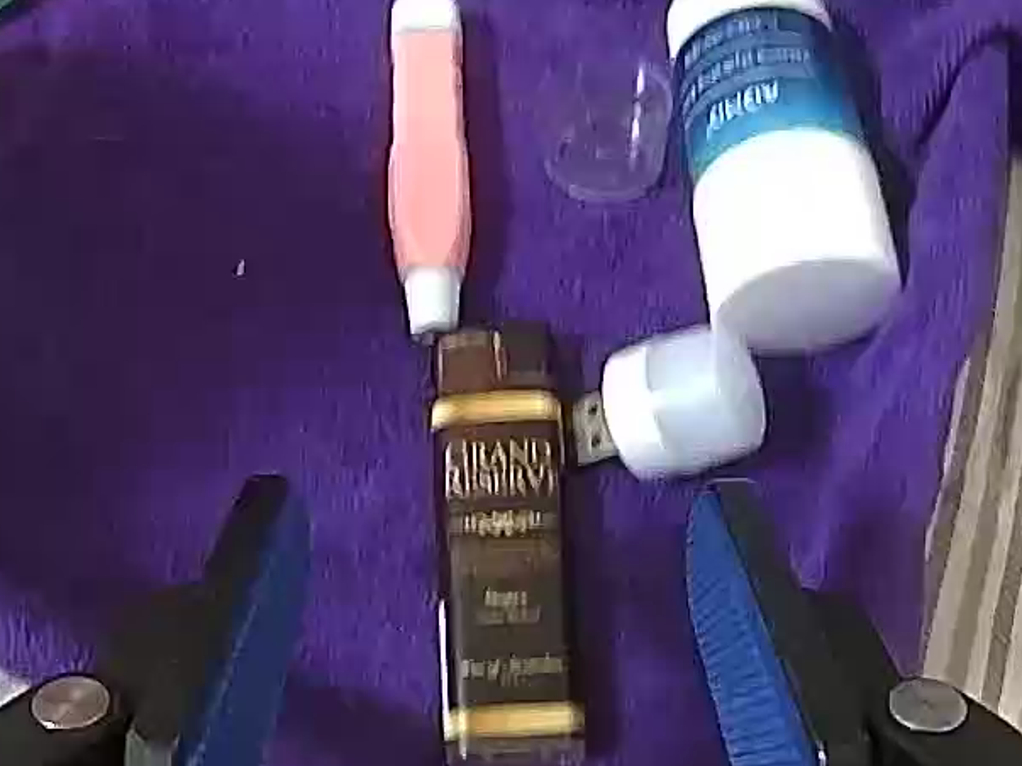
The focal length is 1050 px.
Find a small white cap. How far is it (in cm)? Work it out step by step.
Pixel: (682, 402)
Opposite edges: (603, 425), (762, 384)
Span in pixels = sqrt((762 - 603)^2 + (425 - 384)^2) = 164 px
Actual span: about 2.8 cm
Depth = focal length * actual span / span in pixels = 1050 * 2.8 / 164 = 17.9 cm
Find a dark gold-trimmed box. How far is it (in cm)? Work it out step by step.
Pixel: (507, 563)
Opposite edges: (439, 550), (568, 544)
Span in pixels = sqrt((568 - 439)^2 + (550 - 544)^2) = 129 px
Actual span: about 2.2 cm
Depth = focal length * actual span / span in pixels = 1050 * 2.2 / 129 = 17.9 cm
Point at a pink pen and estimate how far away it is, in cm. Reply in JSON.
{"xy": [431, 156], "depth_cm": 21.3}
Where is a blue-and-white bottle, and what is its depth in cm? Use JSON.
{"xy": [775, 148], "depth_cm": 18.1}
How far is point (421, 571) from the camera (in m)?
0.18
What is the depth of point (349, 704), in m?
0.16
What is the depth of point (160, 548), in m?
0.18
